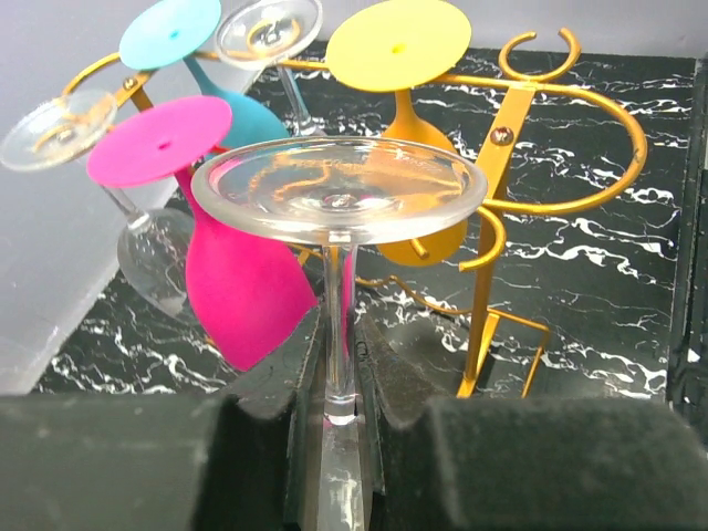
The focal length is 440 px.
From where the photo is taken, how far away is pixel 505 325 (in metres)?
0.48

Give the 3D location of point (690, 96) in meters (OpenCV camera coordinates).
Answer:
(0.473, -0.235, 0.588)

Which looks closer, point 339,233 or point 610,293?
point 339,233

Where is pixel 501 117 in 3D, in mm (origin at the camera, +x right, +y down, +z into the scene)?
(69, -66, 190)

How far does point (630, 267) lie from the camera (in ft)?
1.58

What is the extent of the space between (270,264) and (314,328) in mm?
150

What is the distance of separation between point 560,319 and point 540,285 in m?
0.04

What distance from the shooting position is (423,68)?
21.2 centimetres

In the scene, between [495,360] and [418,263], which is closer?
[418,263]

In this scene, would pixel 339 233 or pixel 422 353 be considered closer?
pixel 339 233

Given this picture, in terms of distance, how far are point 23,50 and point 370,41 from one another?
49.6cm

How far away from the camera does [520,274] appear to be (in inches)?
19.92

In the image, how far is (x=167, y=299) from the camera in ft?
1.12

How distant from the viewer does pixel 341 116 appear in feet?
2.37

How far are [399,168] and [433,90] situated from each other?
659 millimetres

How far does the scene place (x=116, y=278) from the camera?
64.1 centimetres

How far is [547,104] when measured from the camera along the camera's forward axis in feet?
2.09
